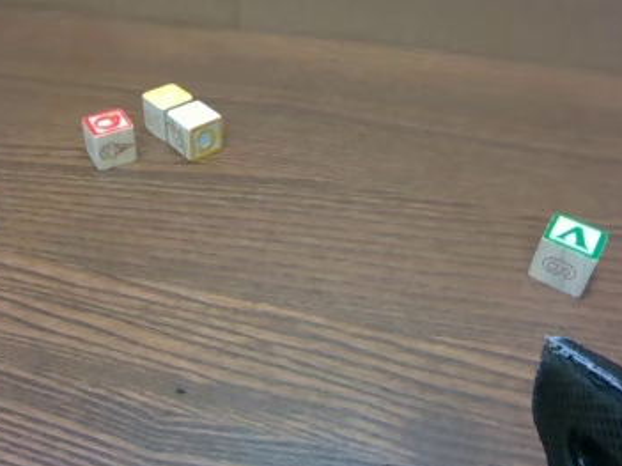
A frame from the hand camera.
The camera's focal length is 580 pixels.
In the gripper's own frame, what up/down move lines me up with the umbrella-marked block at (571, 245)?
Shift 10.0 cm down.
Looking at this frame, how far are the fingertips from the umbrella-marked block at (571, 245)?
That's about 27.3 cm.
